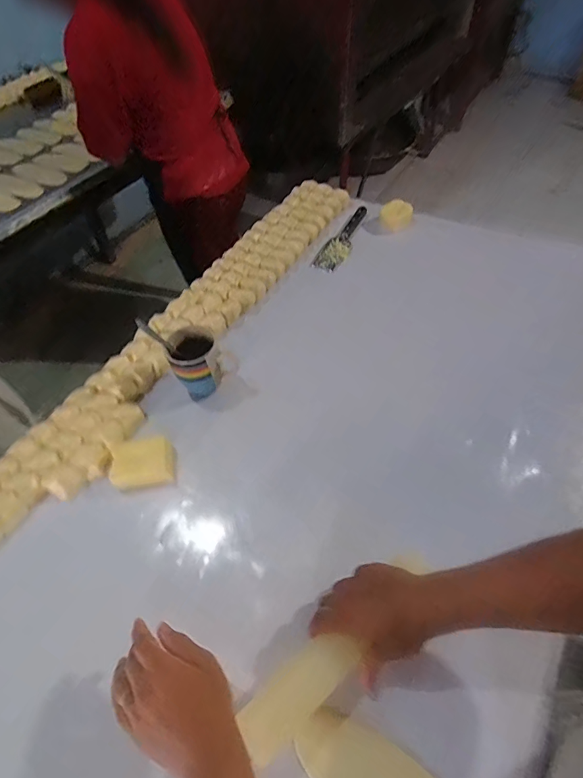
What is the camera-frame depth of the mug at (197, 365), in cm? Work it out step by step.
Opposite edges: (179, 329), (208, 397)
True size across the line of sight ≈ 12.5 cm
Apparent size = √((208 - 179)² + (397 - 329)²) = 74 px
Focal length ≈ 420 px
Depth = focal length · true size / apparent size = 420 · 12.5 / 74 = 70.9 cm
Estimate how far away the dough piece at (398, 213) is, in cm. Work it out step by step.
Opposite edges: (379, 215), (413, 215)
True size across the line of sight ≈ 7.9 cm
Apparent size = 413 - 379 = 34 px
Depth = focal length · true size / apparent size = 420 · 7.9 / 34 = 97.6 cm
